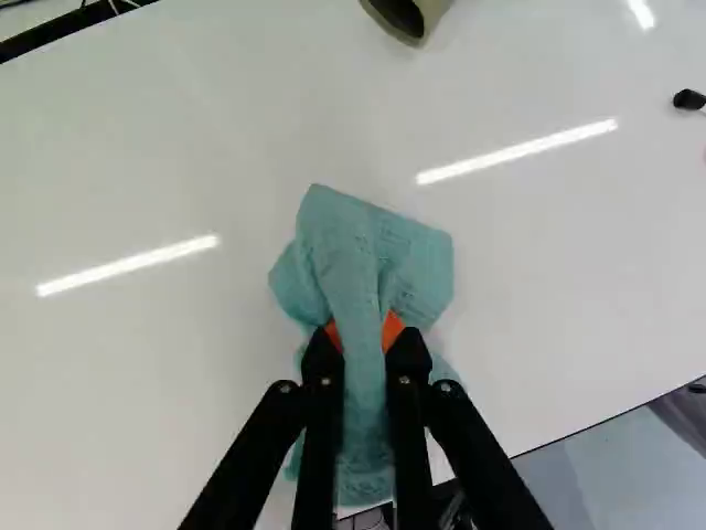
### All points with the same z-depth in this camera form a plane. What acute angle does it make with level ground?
10 degrees

